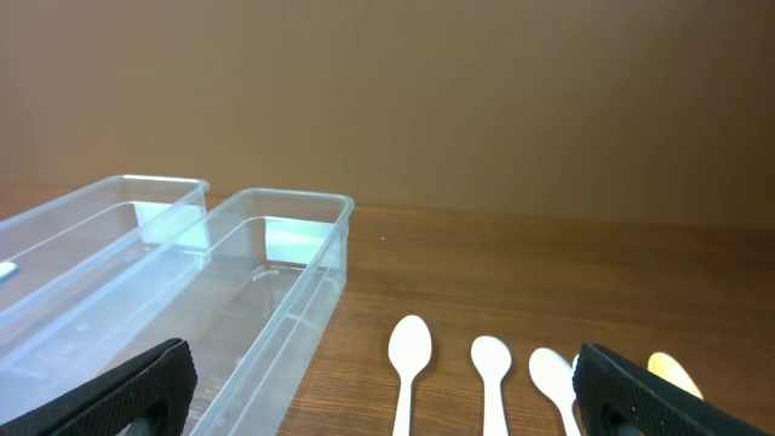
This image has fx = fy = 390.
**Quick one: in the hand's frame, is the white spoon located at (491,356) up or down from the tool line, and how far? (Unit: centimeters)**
Move 18.1 cm down.

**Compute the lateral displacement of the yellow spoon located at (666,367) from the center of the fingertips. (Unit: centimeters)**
23.2 cm to the right, approximately.

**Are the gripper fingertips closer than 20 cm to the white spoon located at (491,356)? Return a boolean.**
False

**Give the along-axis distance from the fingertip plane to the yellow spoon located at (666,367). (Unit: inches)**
About 6.7 in, forward only.

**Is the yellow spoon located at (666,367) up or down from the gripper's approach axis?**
Move the gripper down.

